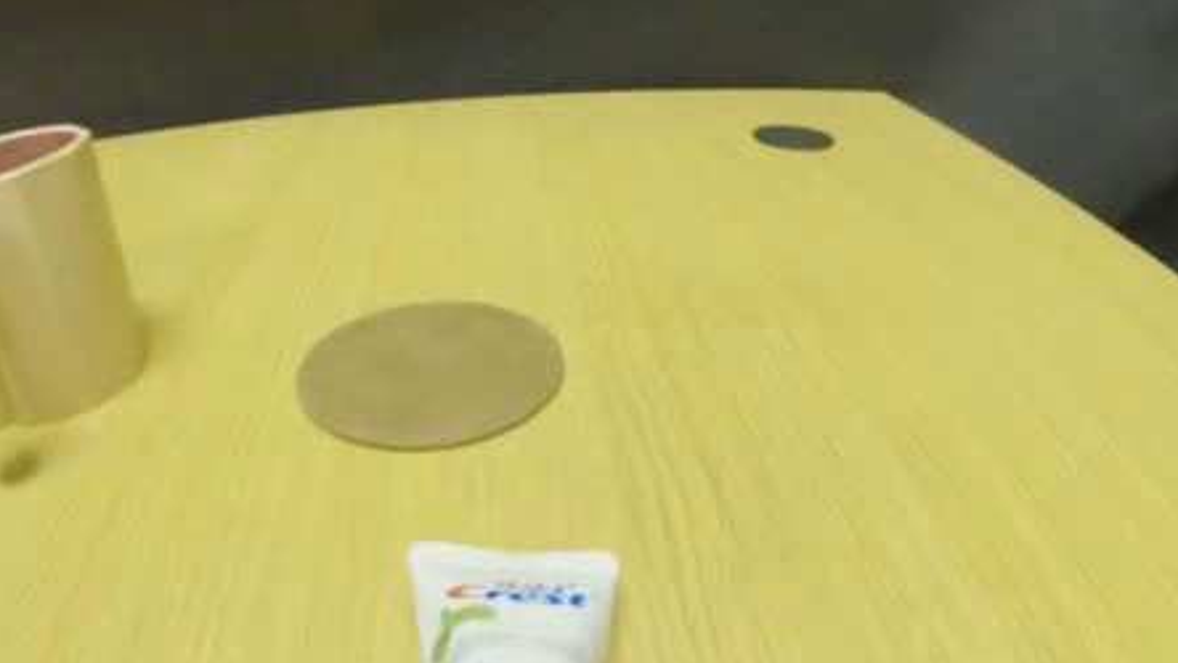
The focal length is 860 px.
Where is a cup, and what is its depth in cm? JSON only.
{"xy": [14, 274], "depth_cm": 24.4}
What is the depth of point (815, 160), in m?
0.451
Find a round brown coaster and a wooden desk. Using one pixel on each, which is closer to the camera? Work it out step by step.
Round brown coaster: pixel (431, 375), depth: about 28.4 cm
Wooden desk: pixel (1020, 457), depth: about 21.7 cm
Comparison: 21.7 < 28.4
Answer: wooden desk
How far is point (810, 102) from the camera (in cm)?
56.0
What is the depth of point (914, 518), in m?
0.202
